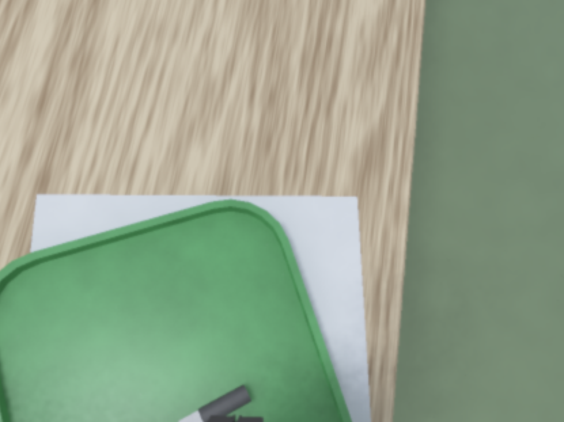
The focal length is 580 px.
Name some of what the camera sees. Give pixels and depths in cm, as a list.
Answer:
- tray [147,362]: 45.1 cm
- plug [215,407]: 43.3 cm

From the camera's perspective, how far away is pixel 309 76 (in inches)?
21.25

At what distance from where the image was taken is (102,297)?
1.521 ft

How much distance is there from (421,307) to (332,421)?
0.85 m

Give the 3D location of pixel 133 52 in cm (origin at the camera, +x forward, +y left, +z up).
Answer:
(53.3, 12.8, 14.0)

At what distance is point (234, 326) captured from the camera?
18.24 inches

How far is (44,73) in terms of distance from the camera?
521 mm

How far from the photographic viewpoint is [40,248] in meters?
0.47

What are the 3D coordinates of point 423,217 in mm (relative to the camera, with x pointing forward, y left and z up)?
(1311, -326, -16)

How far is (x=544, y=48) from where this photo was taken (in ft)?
4.86

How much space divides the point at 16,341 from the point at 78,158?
0.15 meters

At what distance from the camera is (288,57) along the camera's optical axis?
54.4 cm

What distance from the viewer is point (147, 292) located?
467 millimetres
